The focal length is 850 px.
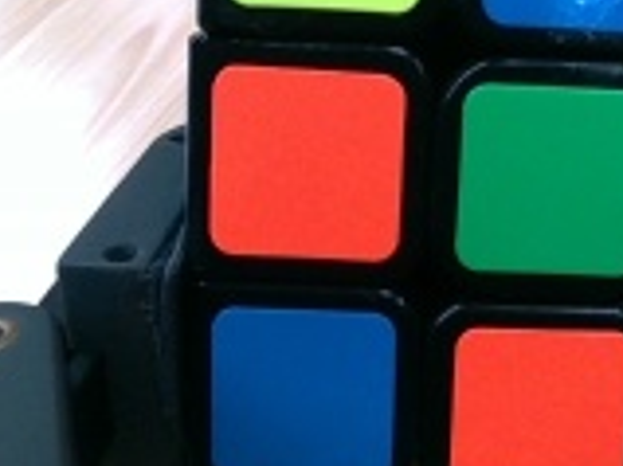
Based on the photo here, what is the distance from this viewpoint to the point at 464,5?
0.234 feet

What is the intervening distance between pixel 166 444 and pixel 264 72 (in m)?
0.035

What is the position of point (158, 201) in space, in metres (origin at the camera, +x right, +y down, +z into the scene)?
(-0.015, -0.003, 0.088)

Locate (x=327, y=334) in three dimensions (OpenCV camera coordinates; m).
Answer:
(0.002, 0.009, 0.078)

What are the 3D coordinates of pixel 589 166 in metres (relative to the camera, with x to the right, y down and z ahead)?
(0.025, -0.006, 0.073)

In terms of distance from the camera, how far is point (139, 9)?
311 mm

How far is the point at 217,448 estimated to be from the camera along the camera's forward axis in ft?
0.270

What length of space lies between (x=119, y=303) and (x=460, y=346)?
3.0 cm

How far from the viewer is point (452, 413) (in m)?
0.079

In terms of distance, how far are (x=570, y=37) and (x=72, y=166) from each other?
0.708 feet

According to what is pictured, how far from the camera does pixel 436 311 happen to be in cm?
7.8

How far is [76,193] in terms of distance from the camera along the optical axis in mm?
257

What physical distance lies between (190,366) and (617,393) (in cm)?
3.9

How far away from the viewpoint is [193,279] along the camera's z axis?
0.261 feet

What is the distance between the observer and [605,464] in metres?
0.078

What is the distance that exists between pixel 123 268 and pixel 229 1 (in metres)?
0.025

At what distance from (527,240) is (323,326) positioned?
20 millimetres

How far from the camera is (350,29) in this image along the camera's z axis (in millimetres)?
73
